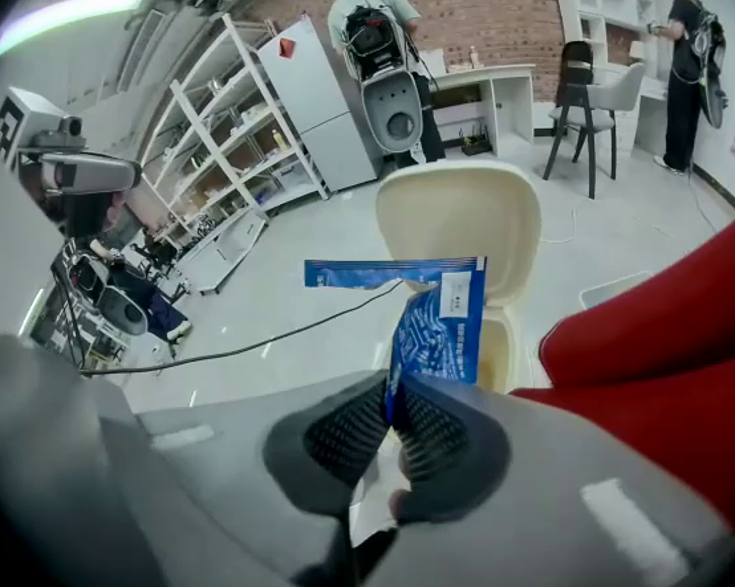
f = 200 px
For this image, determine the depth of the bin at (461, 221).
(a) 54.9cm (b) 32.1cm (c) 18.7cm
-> (c) 18.7cm
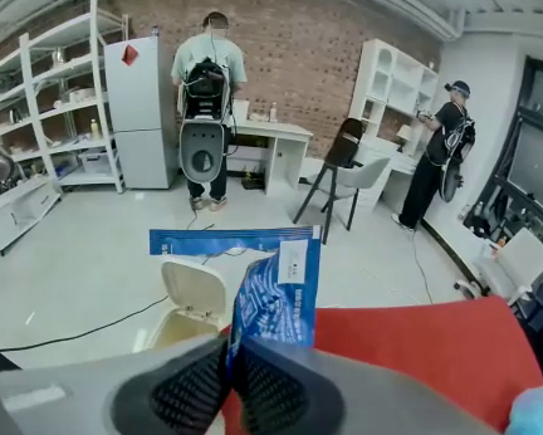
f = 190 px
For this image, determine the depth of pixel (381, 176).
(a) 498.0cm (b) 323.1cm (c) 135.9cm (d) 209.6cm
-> (d) 209.6cm
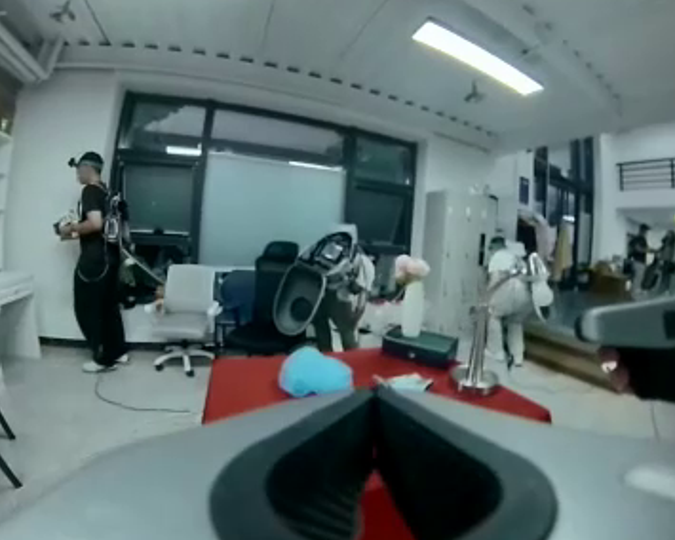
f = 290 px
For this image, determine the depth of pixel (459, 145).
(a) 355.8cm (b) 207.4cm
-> (a) 355.8cm
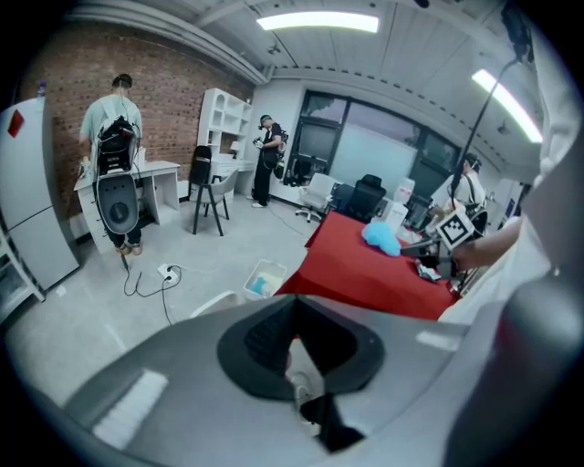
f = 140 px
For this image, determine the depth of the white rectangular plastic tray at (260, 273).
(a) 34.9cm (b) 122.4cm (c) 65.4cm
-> (b) 122.4cm
